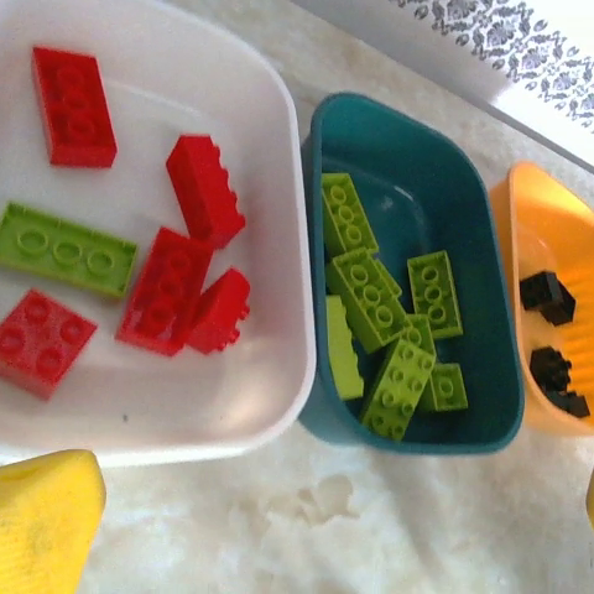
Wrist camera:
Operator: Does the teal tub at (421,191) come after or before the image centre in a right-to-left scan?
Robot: before
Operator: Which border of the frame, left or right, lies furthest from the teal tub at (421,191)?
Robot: left
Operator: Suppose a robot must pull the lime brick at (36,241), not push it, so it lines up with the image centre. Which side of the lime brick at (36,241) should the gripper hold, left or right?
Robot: right
